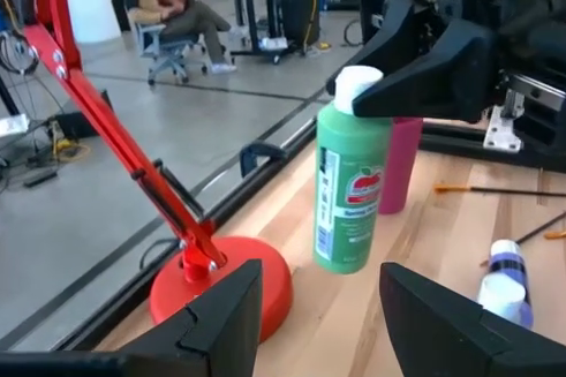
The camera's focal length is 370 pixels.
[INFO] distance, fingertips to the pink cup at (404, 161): 368 mm
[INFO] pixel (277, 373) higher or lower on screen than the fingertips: lower
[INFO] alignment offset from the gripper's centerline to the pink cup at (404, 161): right 127 mm, down 42 mm
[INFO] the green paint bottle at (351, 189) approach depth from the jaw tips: 151 mm
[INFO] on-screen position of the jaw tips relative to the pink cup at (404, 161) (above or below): below
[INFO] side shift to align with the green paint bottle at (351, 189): right 33 mm
